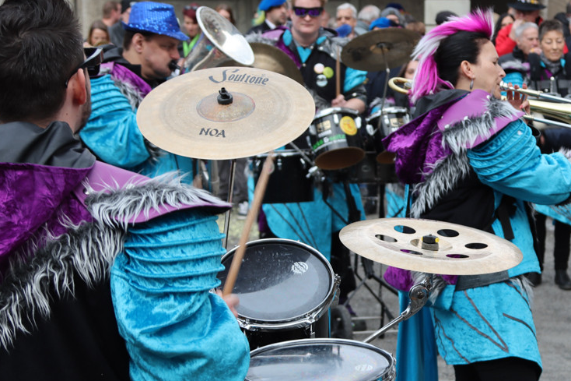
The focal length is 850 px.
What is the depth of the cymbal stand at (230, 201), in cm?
264.5
